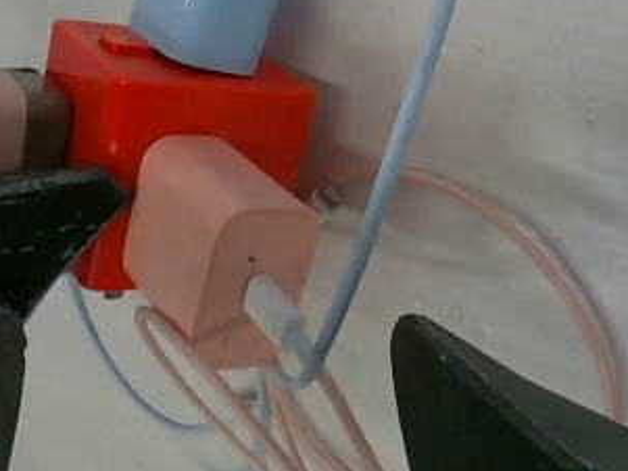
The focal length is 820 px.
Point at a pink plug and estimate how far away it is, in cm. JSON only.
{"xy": [218, 246], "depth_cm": 17.2}
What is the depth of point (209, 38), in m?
0.206
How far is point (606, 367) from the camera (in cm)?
19.5
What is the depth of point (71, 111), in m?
0.218
